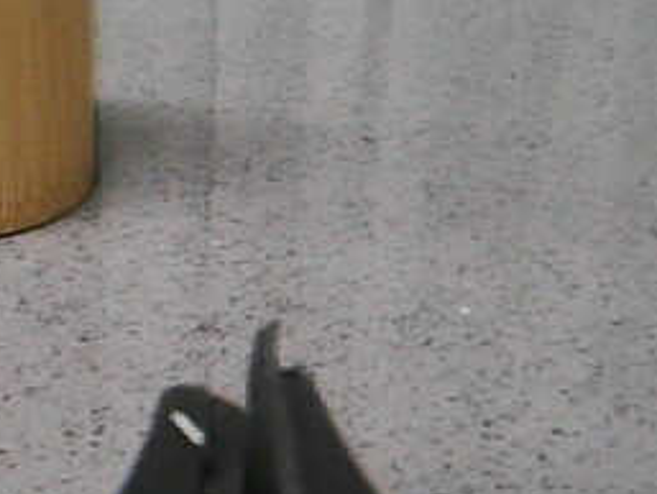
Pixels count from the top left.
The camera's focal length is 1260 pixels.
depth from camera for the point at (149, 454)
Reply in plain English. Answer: From the lens, the point at (149, 454) is about 3.9 inches away.
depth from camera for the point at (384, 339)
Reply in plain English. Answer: From the lens, the point at (384, 339) is about 12.6 inches away.
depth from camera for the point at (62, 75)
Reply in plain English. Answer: From the lens, the point at (62, 75) is about 13.6 inches away.
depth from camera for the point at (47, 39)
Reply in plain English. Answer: From the lens, the point at (47, 39) is about 13.2 inches away.
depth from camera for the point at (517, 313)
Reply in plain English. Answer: From the lens, the point at (517, 313) is about 13.1 inches away.
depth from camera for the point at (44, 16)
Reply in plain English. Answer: From the lens, the point at (44, 16) is about 13.0 inches away.
